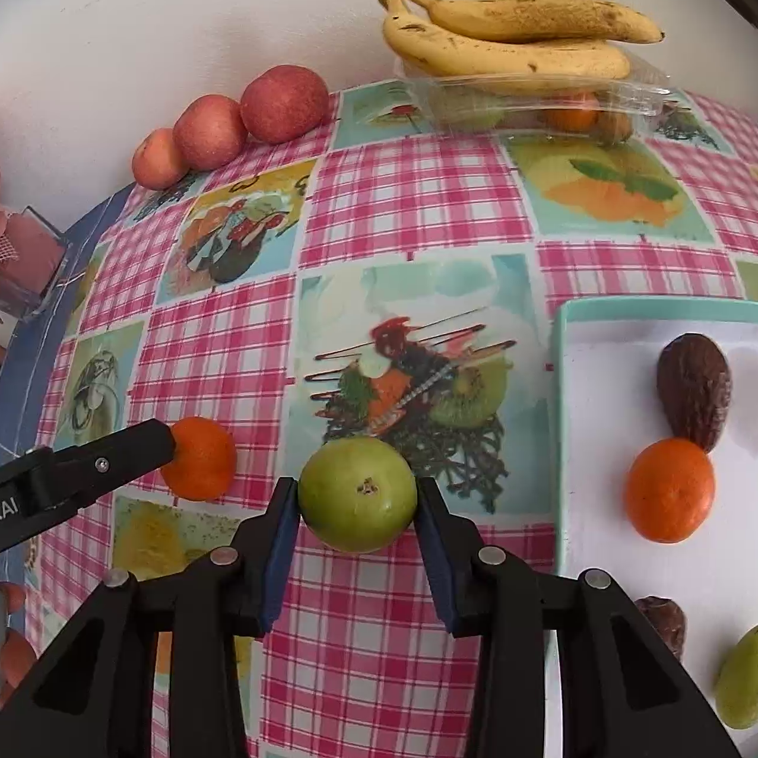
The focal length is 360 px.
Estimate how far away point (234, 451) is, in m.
0.160
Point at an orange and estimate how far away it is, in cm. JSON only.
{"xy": [200, 469], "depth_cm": 14.5}
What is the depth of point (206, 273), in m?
0.221
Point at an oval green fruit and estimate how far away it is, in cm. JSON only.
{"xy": [355, 485], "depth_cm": 9.6}
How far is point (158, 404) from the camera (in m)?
0.201
